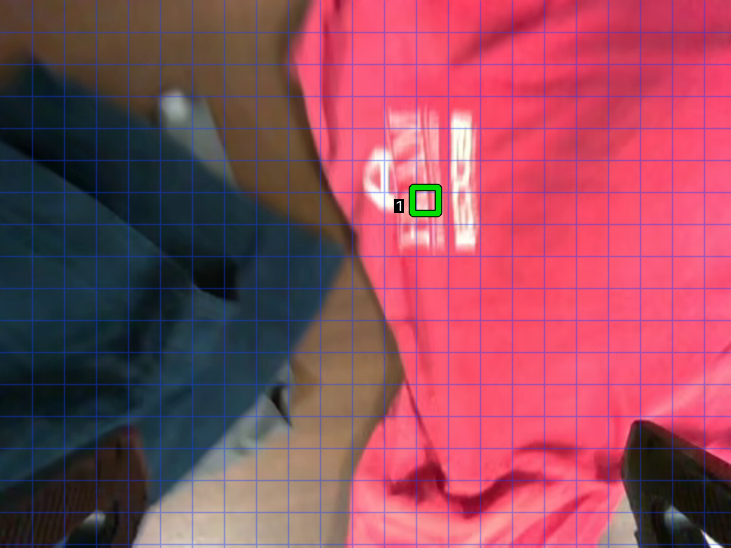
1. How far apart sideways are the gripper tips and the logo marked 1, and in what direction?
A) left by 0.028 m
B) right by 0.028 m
B
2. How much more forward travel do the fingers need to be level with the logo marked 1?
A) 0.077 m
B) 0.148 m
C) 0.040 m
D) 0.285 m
D
